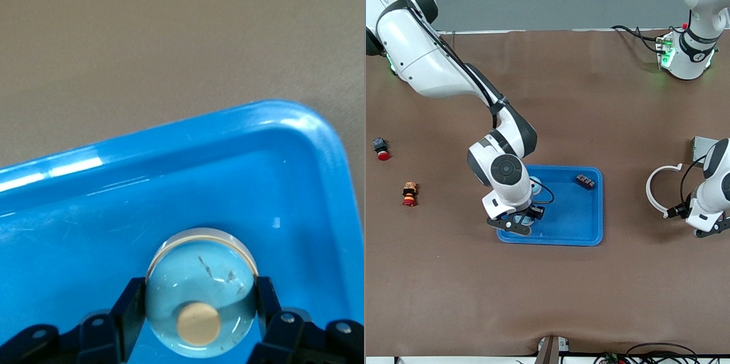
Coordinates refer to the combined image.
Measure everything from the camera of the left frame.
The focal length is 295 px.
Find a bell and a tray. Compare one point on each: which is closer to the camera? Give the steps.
Bell: at (201, 292), depth ≈ 13.4 cm
Tray: at (309, 175), depth ≈ 15.6 cm
Depths: 13.4 < 15.6
Closer: bell
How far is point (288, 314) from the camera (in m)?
0.11
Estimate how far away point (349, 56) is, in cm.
17.2
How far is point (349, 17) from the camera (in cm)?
17.0
